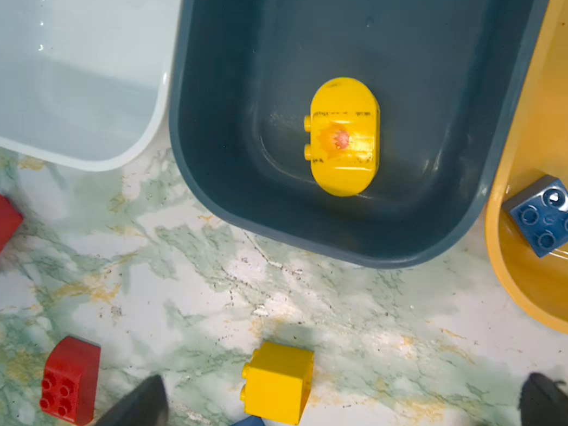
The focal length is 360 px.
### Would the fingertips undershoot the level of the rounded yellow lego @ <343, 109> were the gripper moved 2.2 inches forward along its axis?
yes

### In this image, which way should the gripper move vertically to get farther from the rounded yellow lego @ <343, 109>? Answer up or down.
down

